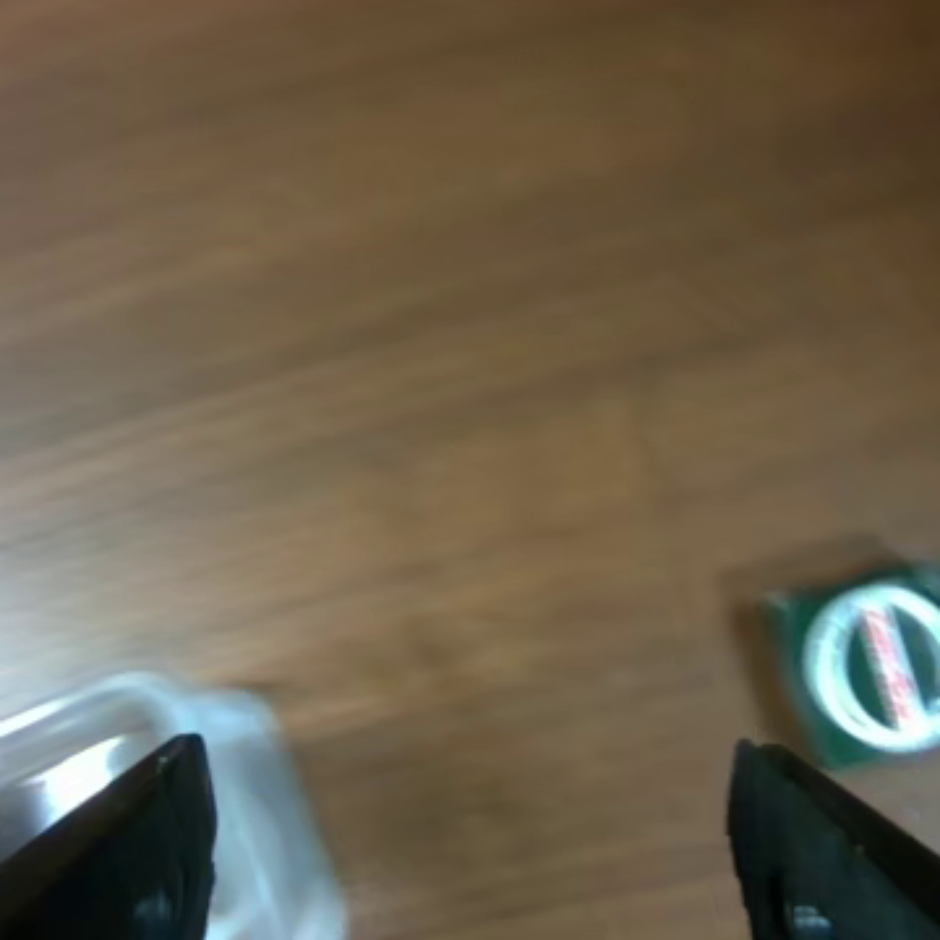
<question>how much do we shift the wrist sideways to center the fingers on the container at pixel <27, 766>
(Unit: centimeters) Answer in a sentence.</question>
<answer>Compared with the fingertips, the container at pixel <27, 766> sits off to the side by 19.1 cm to the left.</answer>
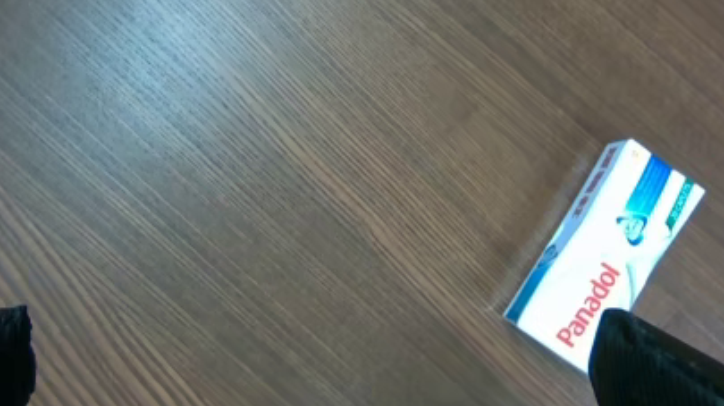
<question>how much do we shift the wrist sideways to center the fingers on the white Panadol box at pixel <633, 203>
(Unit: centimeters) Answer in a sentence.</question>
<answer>Compared with the fingertips, the white Panadol box at pixel <633, 203> sits off to the side by 17.1 cm to the right.</answer>
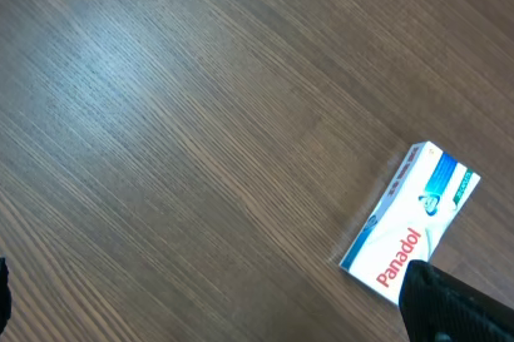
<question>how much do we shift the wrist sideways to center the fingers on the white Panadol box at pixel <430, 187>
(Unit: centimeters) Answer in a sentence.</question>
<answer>Compared with the fingertips, the white Panadol box at pixel <430, 187> sits off to the side by 17.1 cm to the right.</answer>
